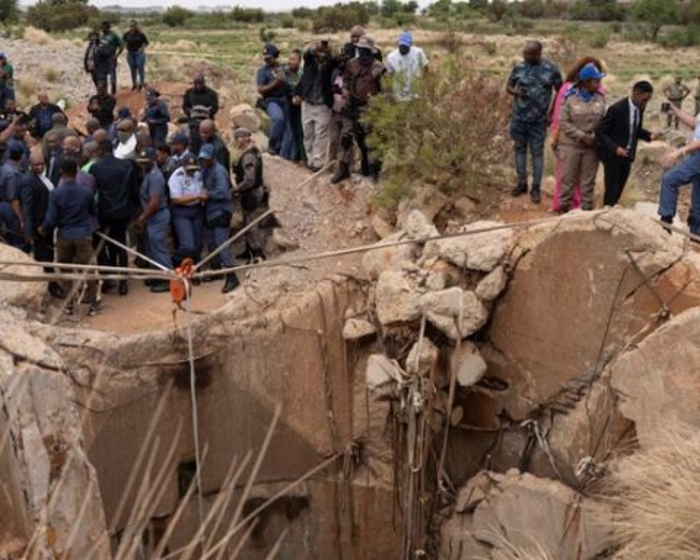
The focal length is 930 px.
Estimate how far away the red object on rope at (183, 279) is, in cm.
669.5
